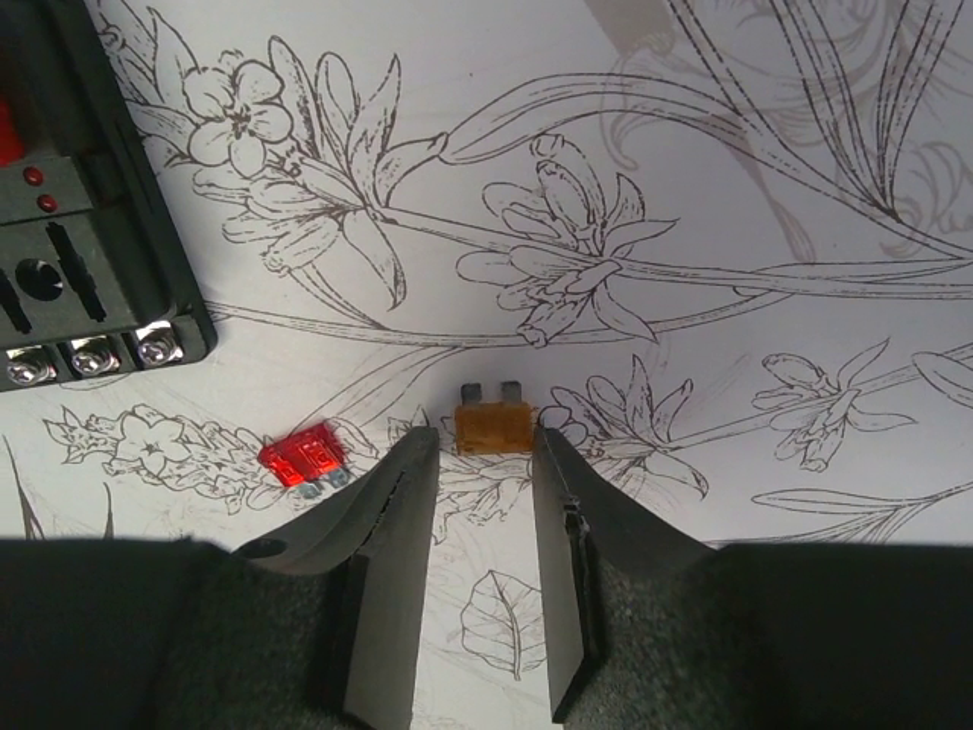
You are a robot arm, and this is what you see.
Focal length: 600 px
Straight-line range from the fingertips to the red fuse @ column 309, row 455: 1.6 inches.
